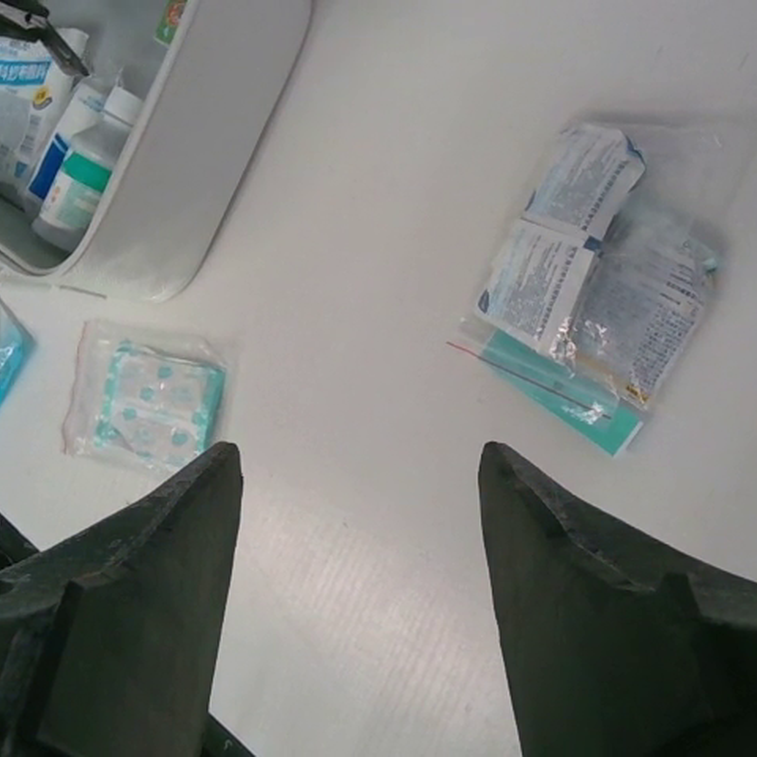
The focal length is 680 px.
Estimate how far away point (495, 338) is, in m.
0.321
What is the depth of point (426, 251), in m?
0.344
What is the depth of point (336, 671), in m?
0.348
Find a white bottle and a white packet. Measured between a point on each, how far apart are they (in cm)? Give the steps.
White bottle: at (62, 224), depth ≈ 39.5 cm
White packet: at (24, 87), depth ≈ 46.2 cm
Difference in the image plane ≈ 12.4 cm
Depth difference = 46.2 − 39.5 = 6.7 cm
Straight-line distance = √(difference in the image plane² + depth difference²) = √(12.4² + 6.7²) = 14.1 cm
